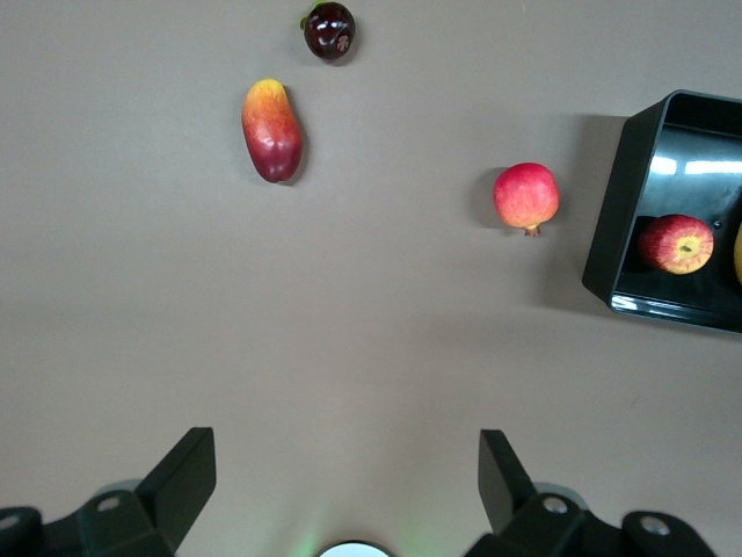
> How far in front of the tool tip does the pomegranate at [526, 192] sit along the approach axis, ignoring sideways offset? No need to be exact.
roughly 36 centimetres
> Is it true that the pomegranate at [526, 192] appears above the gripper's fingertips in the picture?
yes
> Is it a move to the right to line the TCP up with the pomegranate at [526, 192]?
yes
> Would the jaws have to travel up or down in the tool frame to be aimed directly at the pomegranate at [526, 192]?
up
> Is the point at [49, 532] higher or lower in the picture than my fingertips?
lower
